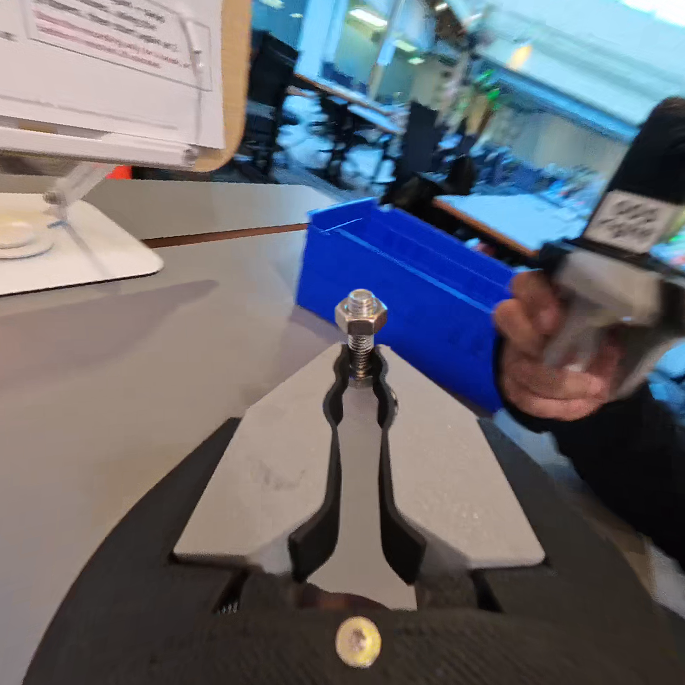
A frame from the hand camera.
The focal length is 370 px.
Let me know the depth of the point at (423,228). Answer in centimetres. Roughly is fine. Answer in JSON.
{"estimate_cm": 55}
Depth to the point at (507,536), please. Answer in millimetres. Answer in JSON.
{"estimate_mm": 62}
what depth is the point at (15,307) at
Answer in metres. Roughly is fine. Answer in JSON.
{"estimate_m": 0.30}
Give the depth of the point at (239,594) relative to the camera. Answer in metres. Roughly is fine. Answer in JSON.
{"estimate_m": 0.06}
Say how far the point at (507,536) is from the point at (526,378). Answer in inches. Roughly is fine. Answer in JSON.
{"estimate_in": 8}
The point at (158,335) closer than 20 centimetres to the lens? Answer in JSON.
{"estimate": false}
